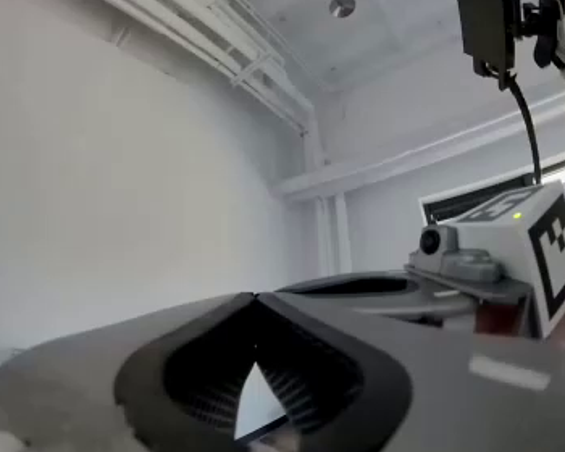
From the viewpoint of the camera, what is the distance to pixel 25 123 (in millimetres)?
759

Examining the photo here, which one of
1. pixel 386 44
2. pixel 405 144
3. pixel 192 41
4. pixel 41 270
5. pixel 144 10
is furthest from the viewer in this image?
pixel 386 44

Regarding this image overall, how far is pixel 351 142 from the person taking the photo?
225.8 cm

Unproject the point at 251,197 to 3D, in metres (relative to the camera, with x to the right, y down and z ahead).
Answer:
(-0.266, -0.237, 2.065)

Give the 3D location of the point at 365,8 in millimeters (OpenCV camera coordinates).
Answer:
(865, -1931, 1666)

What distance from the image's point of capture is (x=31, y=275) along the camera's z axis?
0.807 metres

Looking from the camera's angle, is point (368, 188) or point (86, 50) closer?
point (86, 50)

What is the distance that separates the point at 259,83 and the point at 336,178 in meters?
1.039

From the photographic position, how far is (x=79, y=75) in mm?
976

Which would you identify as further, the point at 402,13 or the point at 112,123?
the point at 402,13

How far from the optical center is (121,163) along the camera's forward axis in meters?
1.210

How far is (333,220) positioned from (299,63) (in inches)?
60.07

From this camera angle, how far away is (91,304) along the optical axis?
1.025 metres

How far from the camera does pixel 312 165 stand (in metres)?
2.326

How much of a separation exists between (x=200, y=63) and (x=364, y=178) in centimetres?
177.5

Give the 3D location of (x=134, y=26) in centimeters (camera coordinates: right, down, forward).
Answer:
(-112.9, -151.1, 125.0)

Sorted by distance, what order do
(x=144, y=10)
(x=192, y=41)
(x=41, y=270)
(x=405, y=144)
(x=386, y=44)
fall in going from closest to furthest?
1. (x=41, y=270)
2. (x=144, y=10)
3. (x=192, y=41)
4. (x=405, y=144)
5. (x=386, y=44)

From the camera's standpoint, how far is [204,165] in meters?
1.714

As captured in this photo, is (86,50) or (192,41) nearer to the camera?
(86,50)

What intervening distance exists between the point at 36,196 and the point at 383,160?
2.185m

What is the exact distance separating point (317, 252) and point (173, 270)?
4.768ft

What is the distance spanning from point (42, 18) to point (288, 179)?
7.516 feet

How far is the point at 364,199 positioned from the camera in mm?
2222
